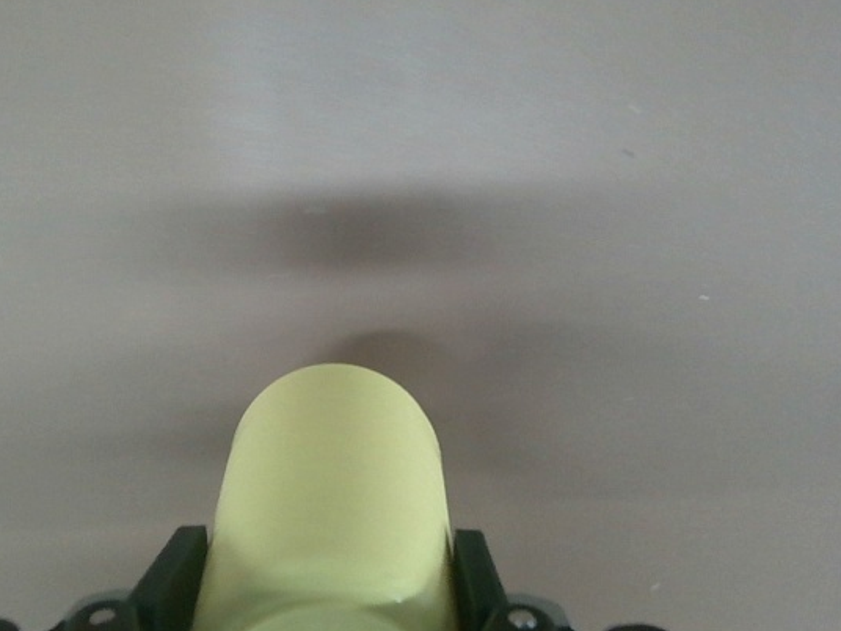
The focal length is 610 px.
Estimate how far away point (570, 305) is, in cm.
25.0
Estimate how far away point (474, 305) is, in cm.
25.0
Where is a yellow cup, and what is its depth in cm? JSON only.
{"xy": [327, 605], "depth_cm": 11.1}
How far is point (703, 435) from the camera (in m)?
0.27
